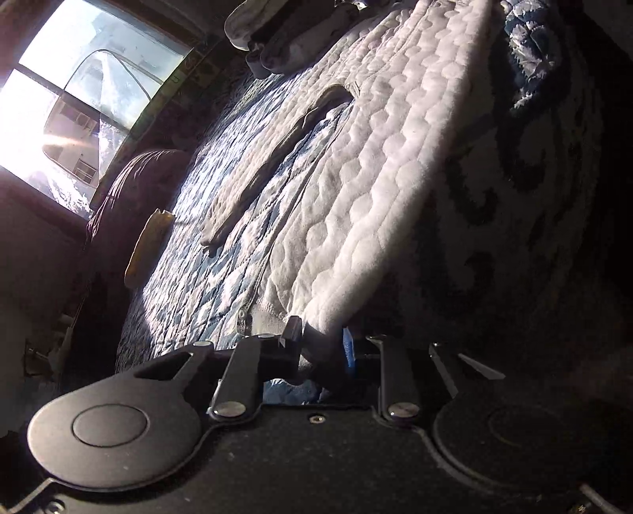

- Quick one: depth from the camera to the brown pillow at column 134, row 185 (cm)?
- Approximately 111.5 centimeters.
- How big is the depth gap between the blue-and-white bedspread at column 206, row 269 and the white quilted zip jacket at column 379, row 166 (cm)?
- Approximately 16.4 centimeters.
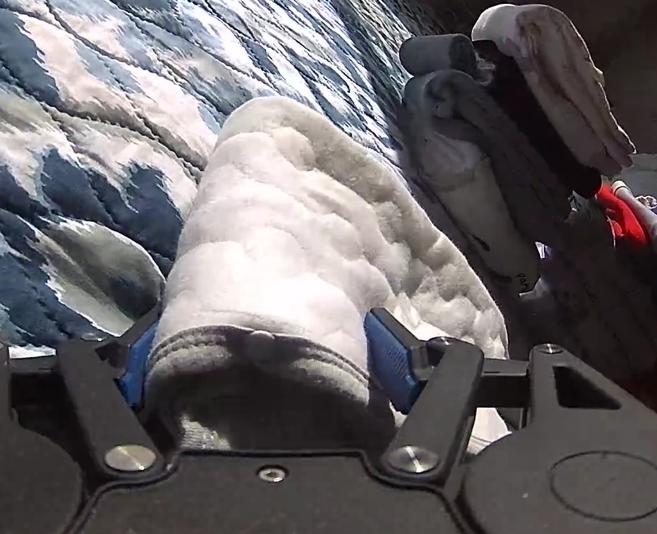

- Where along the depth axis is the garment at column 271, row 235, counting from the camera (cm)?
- Approximately 13.0 centimeters.
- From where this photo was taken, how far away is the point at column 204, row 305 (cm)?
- Approximately 10.8 centimeters.
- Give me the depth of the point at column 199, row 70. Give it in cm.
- Approximately 22.3 centimeters.
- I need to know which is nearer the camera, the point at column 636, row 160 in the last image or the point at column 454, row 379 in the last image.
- The point at column 454, row 379 in the last image.
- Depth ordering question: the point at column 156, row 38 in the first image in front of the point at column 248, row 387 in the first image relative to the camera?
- No.
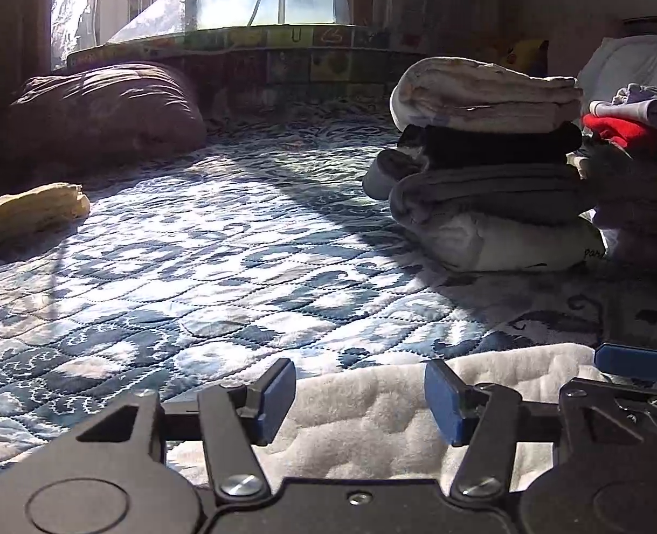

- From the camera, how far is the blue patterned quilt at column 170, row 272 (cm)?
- Approximately 40.6 centimeters.
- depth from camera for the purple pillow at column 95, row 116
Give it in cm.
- Approximately 89.2 centimeters.
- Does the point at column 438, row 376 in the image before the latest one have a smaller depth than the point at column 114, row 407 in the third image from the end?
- No.
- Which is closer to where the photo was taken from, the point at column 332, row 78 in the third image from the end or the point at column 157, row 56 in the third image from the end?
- The point at column 332, row 78 in the third image from the end.
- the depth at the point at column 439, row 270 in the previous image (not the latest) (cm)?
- Approximately 21.4 centimeters.
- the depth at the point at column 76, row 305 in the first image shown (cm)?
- Approximately 129.7 centimeters.
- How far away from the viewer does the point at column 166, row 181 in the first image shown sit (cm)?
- Approximately 119.1 centimeters.
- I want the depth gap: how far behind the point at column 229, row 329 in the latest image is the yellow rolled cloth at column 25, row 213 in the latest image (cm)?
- Approximately 23.5 centimeters.
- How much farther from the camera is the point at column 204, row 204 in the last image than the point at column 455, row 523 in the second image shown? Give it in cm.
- 57.4 centimeters.
